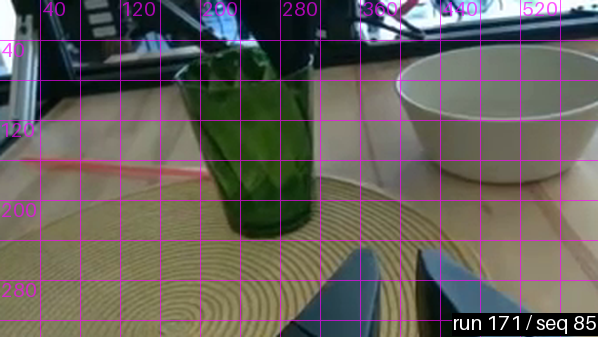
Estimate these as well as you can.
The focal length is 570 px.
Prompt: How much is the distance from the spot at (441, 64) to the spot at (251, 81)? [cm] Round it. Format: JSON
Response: {"result_cm": 18}

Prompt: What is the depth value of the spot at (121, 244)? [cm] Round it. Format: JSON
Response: {"result_cm": 42}

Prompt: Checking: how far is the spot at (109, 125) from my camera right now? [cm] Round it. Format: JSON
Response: {"result_cm": 65}

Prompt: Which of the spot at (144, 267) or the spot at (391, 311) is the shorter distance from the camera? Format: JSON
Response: {"result": "spot at (391, 311)"}

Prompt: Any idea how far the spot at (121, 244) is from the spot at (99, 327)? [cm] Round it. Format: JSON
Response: {"result_cm": 9}

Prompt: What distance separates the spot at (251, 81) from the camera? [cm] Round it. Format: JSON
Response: {"result_cm": 40}

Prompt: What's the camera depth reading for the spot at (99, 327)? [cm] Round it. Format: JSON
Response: {"result_cm": 34}

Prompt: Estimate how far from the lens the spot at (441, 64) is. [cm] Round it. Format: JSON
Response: {"result_cm": 49}

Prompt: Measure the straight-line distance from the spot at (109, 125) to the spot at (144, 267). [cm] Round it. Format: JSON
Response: {"result_cm": 30}

